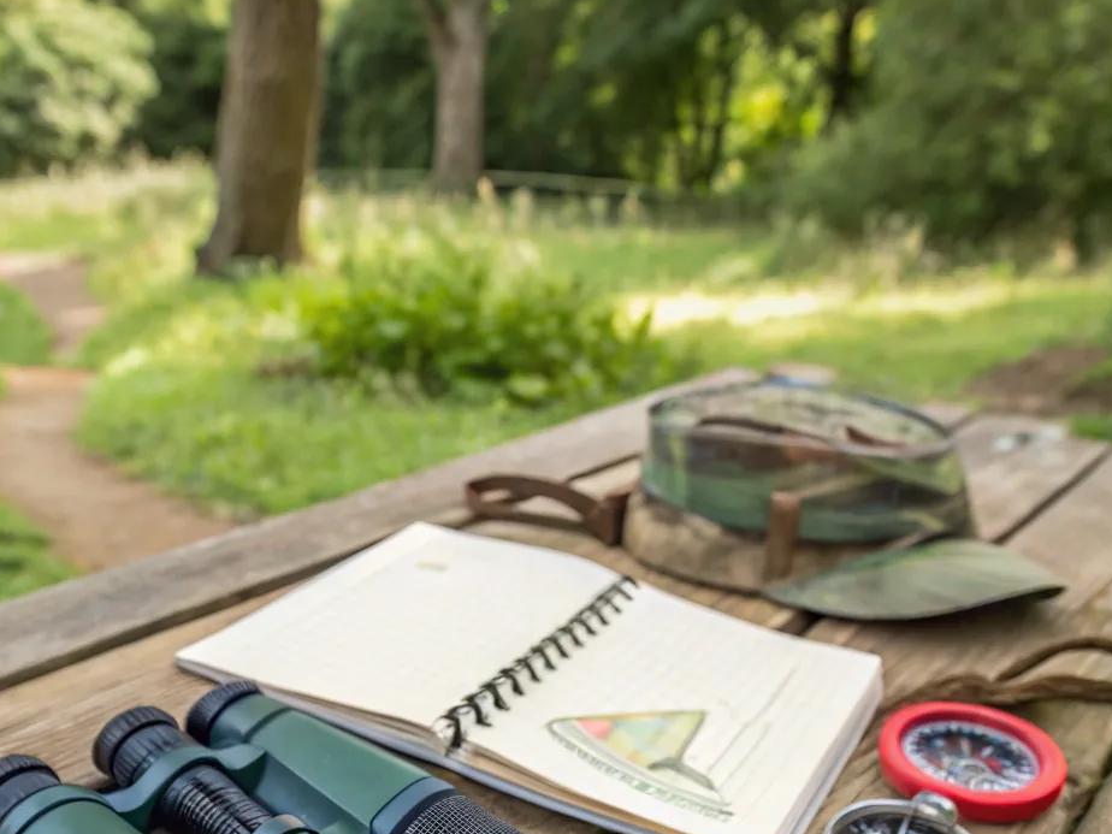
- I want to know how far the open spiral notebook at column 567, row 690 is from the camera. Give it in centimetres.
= 58.6
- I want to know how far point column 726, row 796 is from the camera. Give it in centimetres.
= 51.7
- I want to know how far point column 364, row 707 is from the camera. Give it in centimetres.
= 55.3
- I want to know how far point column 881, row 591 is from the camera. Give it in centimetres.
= 71.0
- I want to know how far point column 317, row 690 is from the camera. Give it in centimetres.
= 57.0
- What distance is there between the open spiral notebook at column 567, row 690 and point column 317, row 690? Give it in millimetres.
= 102
